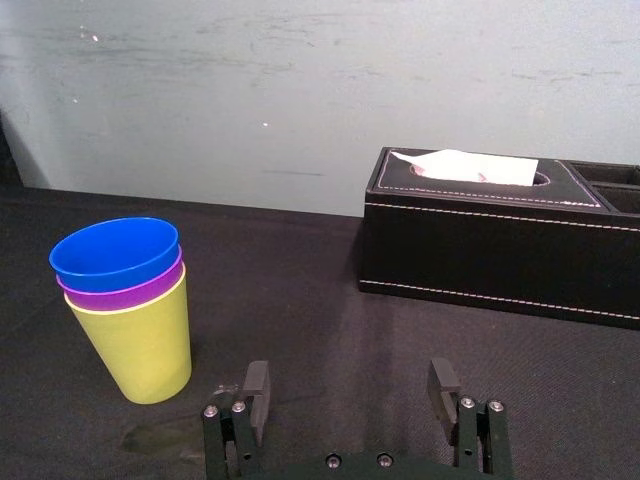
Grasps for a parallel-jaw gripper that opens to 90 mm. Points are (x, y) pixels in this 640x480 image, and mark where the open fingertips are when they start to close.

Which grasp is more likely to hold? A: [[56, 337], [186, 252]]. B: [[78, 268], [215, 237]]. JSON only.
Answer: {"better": "A", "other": "slips"}

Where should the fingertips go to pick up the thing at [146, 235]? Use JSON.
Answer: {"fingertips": [[42, 311], [203, 266]]}

